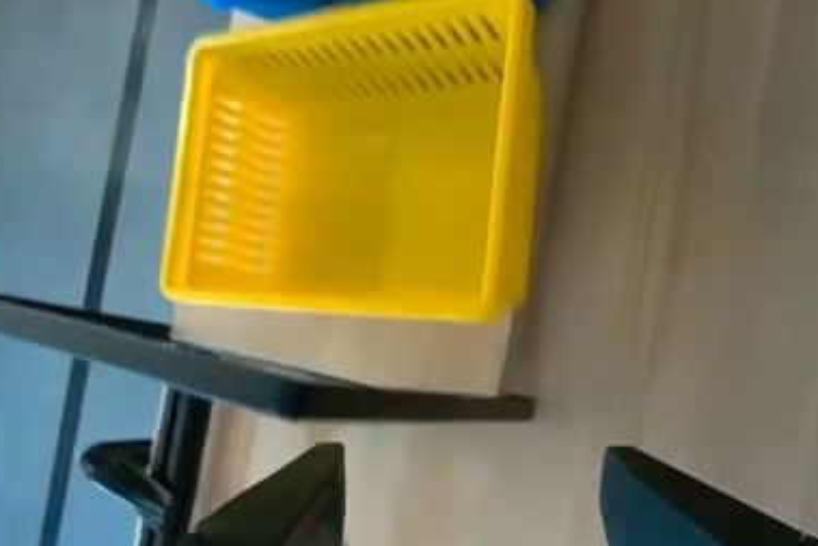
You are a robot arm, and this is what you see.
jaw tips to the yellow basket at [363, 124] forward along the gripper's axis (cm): 25.9
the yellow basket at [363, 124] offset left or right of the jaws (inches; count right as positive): -1.6
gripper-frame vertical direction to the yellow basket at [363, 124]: up
